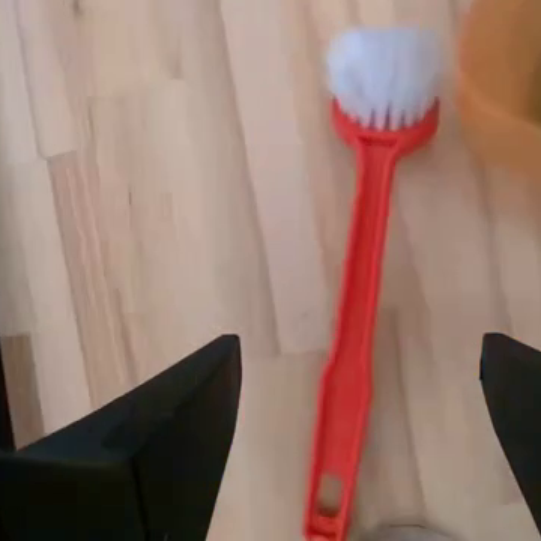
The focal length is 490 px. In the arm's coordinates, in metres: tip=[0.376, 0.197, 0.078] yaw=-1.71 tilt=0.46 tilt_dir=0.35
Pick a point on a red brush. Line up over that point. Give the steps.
Red brush: pixel (355, 301)
Going straight down, the gripper lands at: (397, 334)
Gap right in the image ≈ -0.014 m
Gap up in the image ≈ 0.013 m
Image right, in the arm's axes = (cos(yaw), sin(yaw)) = (cos(-1.71), sin(-1.71)) = (-0.139, -0.990)
Image up, in the arm's axes = (-sin(yaw), cos(yaw)) = (0.990, -0.139)
Move = gap right * image right + gap up * image up = -0.014 * (-0.139, -0.990) + 0.013 * (0.990, -0.139) = (0.015, 0.012) m
New position = tip + move = (0.376, 0.197) + (0.015, 0.012) = (0.391, 0.209) m
Distance to move = sqrt(0.015^2 + 0.012^2) = 0.019 m
Lined up already (within 0.02 m)? 0.019 < 0.02, so yes
